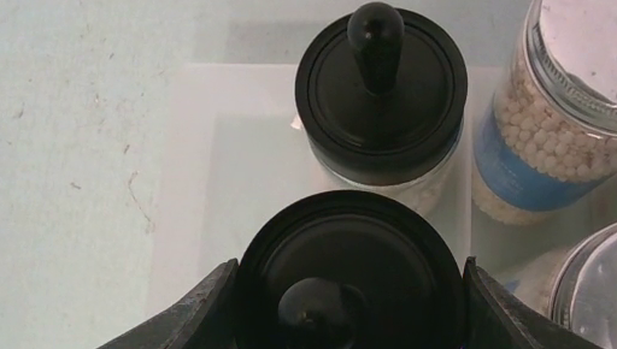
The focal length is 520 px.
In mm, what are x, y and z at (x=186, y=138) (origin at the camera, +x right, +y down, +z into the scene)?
(-72, -21, 321)

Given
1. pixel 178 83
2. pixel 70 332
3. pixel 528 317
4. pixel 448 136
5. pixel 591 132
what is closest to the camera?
pixel 528 317

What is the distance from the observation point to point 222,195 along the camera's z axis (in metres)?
0.307

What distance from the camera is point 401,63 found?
18.3 centimetres

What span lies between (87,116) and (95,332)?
0.430 ft

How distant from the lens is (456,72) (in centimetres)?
18.2

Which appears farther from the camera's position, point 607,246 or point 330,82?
point 330,82

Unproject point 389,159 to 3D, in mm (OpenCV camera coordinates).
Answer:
(29, -5, 181)

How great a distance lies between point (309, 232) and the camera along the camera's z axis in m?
0.136

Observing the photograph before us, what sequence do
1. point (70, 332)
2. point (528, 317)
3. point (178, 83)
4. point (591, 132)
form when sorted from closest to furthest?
point (528, 317) → point (591, 132) → point (70, 332) → point (178, 83)

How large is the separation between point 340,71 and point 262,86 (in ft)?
0.459

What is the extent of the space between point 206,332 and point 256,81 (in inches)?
9.26

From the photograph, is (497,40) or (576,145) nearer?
(576,145)

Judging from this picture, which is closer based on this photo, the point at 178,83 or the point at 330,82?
the point at 330,82

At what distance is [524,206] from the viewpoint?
22.7 centimetres

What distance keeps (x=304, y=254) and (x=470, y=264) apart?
0.150 feet

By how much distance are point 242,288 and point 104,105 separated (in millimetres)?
238

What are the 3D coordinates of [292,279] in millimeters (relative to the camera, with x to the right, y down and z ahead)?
(-4, 27, 132)

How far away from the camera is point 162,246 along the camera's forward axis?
305 mm

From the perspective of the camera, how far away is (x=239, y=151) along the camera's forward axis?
1.026 feet

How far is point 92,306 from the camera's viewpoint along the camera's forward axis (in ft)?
0.992

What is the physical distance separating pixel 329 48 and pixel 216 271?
9.5 cm

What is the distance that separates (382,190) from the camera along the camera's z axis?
20.1 cm
